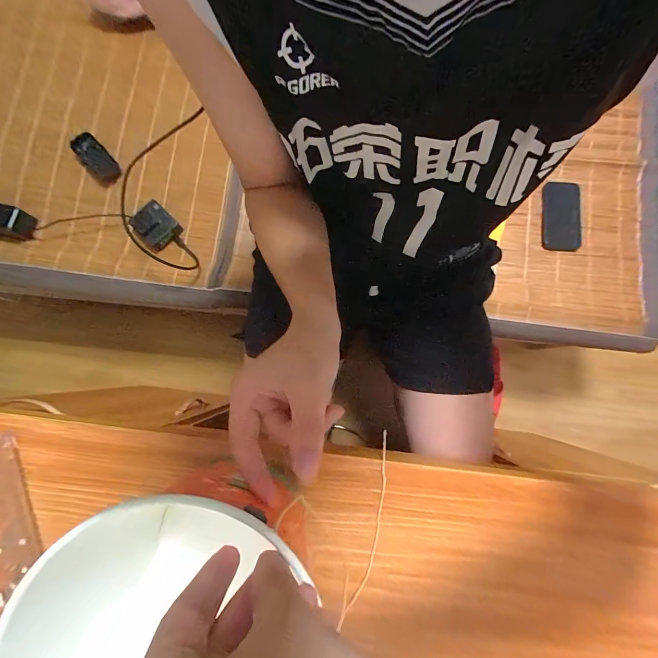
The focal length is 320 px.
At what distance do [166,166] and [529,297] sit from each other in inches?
31.92

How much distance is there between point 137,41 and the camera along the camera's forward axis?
700 mm

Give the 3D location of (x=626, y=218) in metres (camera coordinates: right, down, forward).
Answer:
(0.633, -0.236, 0.685)

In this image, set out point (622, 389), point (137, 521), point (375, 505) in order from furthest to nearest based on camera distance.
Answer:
point (622, 389)
point (375, 505)
point (137, 521)

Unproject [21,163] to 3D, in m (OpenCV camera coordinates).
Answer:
(-0.650, -0.351, 0.679)

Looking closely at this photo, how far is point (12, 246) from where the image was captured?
0.628m

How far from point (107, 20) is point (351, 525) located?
1003 mm

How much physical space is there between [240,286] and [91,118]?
1.576ft

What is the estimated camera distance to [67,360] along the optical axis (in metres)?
1.020

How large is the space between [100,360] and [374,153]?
1.237 meters

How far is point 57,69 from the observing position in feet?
2.329

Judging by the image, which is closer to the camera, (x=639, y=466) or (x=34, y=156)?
(x=34, y=156)

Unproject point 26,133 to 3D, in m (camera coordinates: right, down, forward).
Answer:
(-0.657, -0.425, 0.698)

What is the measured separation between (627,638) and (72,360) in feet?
4.423

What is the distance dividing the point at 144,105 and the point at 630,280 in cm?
109.0

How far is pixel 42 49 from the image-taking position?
761 mm

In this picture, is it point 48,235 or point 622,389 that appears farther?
point 622,389

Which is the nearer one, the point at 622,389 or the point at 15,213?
the point at 15,213

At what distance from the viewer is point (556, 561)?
0.320 metres

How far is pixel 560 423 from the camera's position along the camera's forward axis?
1159 millimetres

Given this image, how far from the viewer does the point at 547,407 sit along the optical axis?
1.202 meters

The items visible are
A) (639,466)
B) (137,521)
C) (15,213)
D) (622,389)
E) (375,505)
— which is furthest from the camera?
(622,389)

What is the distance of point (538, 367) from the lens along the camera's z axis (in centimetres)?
125.6
